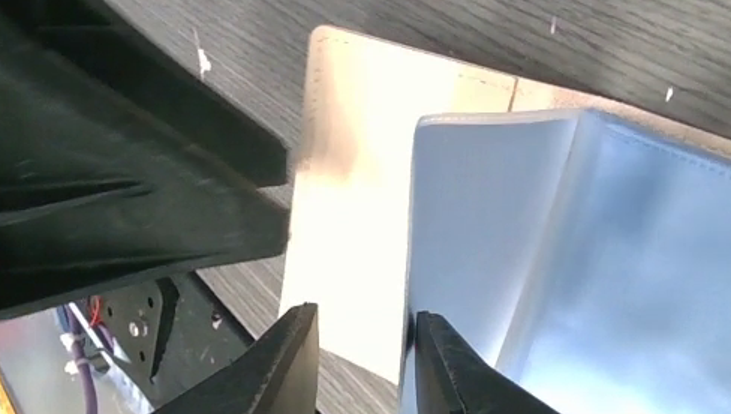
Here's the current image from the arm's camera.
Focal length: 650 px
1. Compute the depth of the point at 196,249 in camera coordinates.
Around 6.2 in.
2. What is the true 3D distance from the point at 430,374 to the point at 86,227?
Around 3.5 in.
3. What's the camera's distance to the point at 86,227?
Around 5.9 in.
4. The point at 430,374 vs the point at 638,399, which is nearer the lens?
The point at 430,374.
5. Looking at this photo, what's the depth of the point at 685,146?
Around 5.7 in.
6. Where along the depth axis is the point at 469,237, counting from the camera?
Around 6.0 in.
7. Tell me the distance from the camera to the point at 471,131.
Around 5.6 in.
